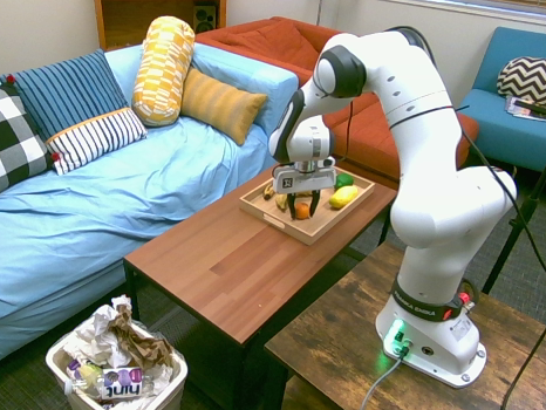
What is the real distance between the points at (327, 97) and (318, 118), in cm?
22.9
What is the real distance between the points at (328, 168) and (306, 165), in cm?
8.3
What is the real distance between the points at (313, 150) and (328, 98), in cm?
20.8
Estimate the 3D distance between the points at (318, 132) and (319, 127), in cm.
2.5
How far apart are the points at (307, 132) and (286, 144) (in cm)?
7.5
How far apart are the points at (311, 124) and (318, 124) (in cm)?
1.9
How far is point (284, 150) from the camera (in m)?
1.25
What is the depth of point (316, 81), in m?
1.09
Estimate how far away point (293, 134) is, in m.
1.20
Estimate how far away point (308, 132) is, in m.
1.26
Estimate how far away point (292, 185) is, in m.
1.42
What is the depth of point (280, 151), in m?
1.25
